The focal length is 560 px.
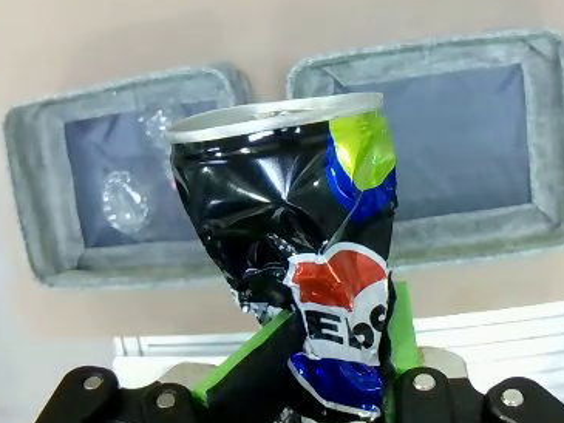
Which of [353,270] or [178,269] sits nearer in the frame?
[353,270]

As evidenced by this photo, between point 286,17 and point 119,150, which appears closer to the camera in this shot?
point 286,17

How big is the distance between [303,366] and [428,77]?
505 millimetres

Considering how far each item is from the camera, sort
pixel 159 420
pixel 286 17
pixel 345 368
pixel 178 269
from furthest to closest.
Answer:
pixel 178 269, pixel 286 17, pixel 345 368, pixel 159 420

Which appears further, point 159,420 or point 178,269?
point 178,269

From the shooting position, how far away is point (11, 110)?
0.585 metres

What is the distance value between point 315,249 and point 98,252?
0.629 meters

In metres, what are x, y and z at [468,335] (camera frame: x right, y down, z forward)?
(0.270, 0.184, 0.773)

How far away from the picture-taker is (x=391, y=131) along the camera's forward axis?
593mm

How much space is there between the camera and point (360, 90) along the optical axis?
0.588 m

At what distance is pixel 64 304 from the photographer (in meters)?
0.727

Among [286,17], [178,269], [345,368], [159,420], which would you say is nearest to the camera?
[159,420]

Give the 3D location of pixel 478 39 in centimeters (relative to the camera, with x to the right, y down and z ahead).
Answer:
(18.5, -16.2, 49.1)

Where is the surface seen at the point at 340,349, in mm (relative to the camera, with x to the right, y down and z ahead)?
(13, 31, 121)

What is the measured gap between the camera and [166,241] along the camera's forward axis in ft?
2.200

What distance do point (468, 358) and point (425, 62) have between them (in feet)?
1.500

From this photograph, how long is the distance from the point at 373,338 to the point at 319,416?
0.027 meters

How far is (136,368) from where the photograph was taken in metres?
0.882

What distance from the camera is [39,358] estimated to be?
1854 millimetres

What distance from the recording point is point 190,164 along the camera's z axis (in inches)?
4.40

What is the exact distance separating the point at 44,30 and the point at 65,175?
0.190 meters

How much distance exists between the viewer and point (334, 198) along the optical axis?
0.108 m

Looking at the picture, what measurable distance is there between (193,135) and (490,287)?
0.575 meters
